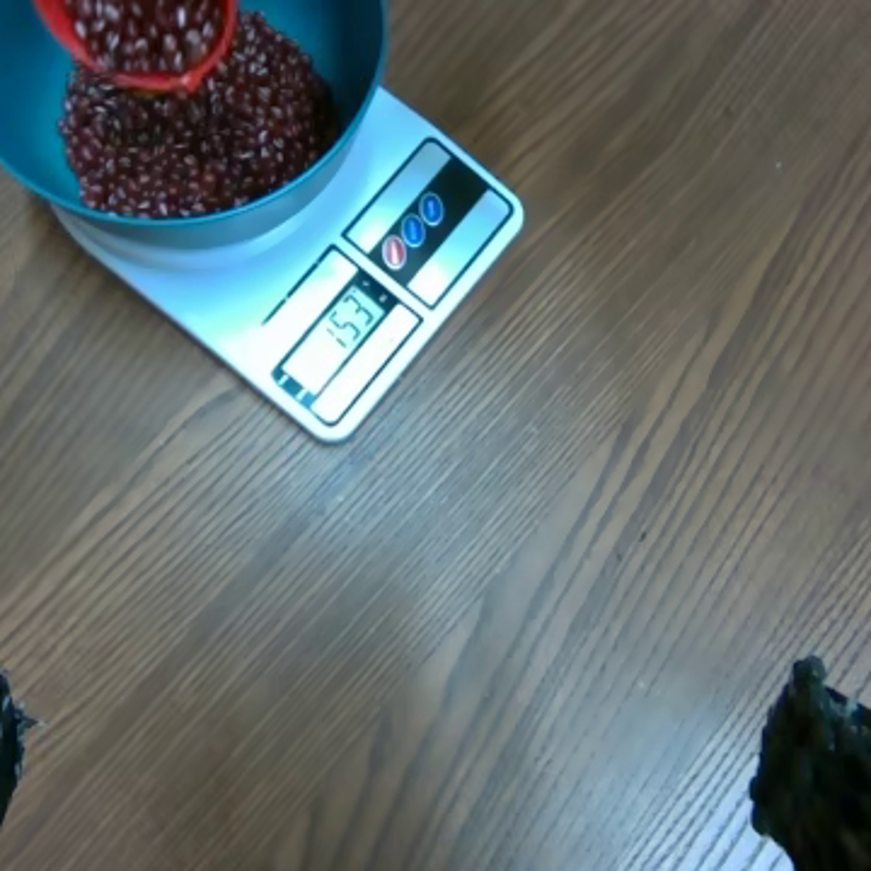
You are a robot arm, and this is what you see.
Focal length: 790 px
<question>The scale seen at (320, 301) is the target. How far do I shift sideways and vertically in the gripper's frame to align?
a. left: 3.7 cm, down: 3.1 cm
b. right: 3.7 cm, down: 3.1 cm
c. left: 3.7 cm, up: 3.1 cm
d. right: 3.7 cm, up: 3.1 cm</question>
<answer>a.</answer>
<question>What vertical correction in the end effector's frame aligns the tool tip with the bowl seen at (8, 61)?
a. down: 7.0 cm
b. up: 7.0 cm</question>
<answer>b.</answer>
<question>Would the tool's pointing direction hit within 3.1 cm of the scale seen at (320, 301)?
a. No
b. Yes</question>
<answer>a.</answer>
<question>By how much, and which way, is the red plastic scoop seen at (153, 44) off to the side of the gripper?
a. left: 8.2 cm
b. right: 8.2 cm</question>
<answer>a.</answer>
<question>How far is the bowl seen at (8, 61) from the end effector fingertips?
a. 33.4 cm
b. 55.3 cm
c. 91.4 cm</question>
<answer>a.</answer>
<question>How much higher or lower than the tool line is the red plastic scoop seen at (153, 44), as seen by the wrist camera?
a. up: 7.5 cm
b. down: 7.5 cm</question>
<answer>a.</answer>
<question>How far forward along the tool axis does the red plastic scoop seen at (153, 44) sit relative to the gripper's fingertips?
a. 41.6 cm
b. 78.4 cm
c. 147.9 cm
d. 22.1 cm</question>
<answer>d.</answer>
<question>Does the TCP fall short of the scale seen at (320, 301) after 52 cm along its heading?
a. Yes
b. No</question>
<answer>b.</answer>
